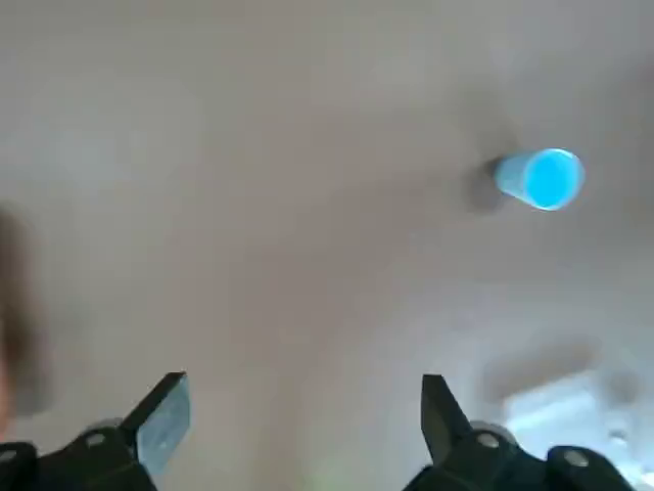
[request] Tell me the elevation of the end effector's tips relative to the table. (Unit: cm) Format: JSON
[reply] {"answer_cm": 39.9}
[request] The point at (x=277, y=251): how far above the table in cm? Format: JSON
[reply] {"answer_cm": 0.0}
